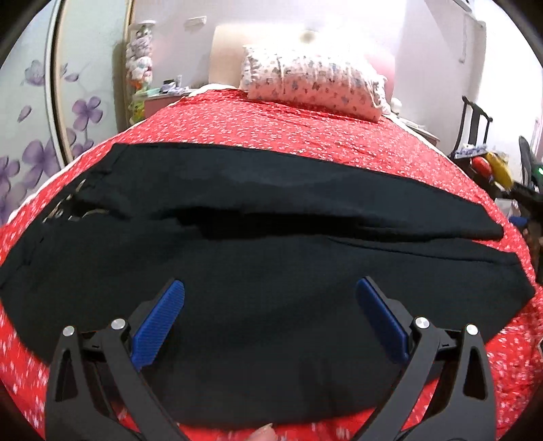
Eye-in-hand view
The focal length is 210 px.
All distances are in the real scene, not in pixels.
direct distance point 285,50–point 328,326 = 118.2 cm
Euclidean distance point 316,147 to point 427,123 = 183.9 cm
camera depth of point 427,123 = 140.7 cm
distance point 280,53 to point 229,200 = 103.4 cm
farthest of point 328,326 and point 280,53 = Point 280,53
farther one between point 285,50 and point 316,147 = Point 285,50
point 229,200 camera depth = 20.6 cm
